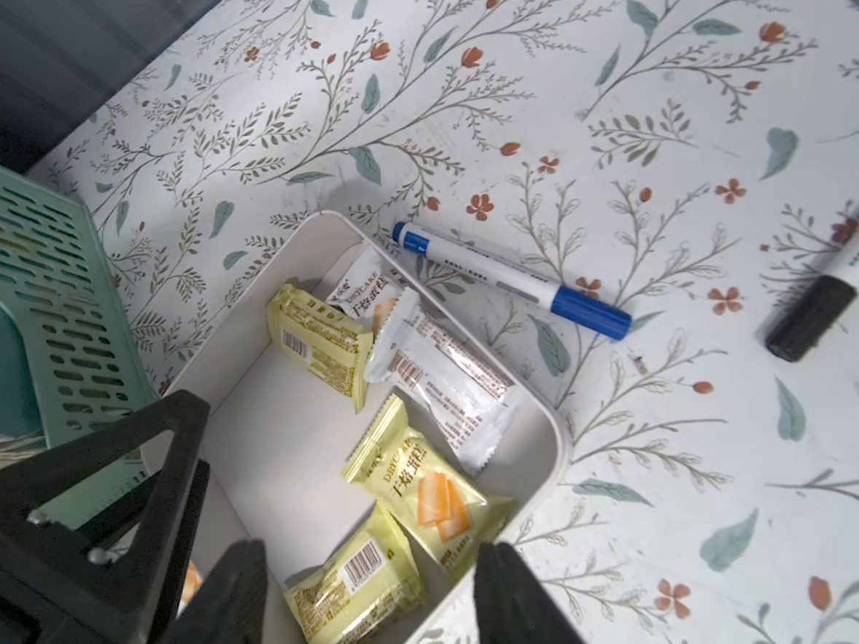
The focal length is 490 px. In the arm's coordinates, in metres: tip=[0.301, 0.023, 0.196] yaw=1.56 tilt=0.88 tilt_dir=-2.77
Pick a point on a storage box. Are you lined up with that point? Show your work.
Storage box: at (287, 429)
Spot straight below the gripper: (517, 509)
Error right in the picture ≈ -0.142 m
Error up in the picture ≈ 0.039 m
Picture right, in the arm's axes = (cos(yaw), sin(yaw)) = (cos(1.56), sin(1.56)) = (0.011, 1.000)
Picture up, in the arm's axes = (-sin(yaw), cos(yaw)) = (-1.000, 0.011)
Move = error right × picture right + error up × picture up = -0.142 × (0.011, 1.000) + 0.039 × (-1.000, 0.011) = (-0.041, -0.142) m
New position = tip + move = (0.301, 0.023) + (-0.041, -0.142) = (0.260, -0.119) m
Distance to move = √((-0.041)² + (-0.142)²) = 0.148 m
Lined up (within 0.02 m)? 0.148 ≥ 0.02, so no
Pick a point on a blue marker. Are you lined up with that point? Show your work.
Blue marker: at (558, 299)
Spot straight below the gripper: (517, 509)
Error right in the picture ≈ 0.030 m
Error up in the picture ≈ 0.098 m
Picture right, in the arm's axes = (cos(yaw), sin(yaw)) = (cos(1.56), sin(1.56)) = (0.011, 1.000)
Picture up, in the arm's axes = (-sin(yaw), cos(yaw)) = (-1.000, 0.011)
Move = error right × picture right + error up × picture up = 0.030 × (0.011, 1.000) + 0.098 × (-1.000, 0.011) = (-0.098, 0.031) m
New position = tip + move = (0.301, 0.023) + (-0.098, 0.031) = (0.203, 0.054) m
Distance to move = √((-0.098)² + 0.031²) = 0.103 m
Lined up (within 0.02 m)? 0.103 ≥ 0.02, so no
